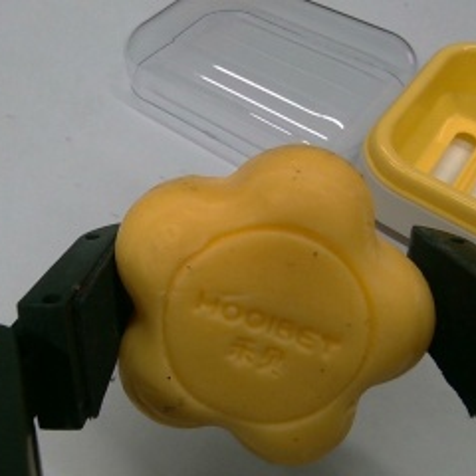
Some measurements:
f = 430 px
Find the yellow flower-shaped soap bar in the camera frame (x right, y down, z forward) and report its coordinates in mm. [9, 14, 73]
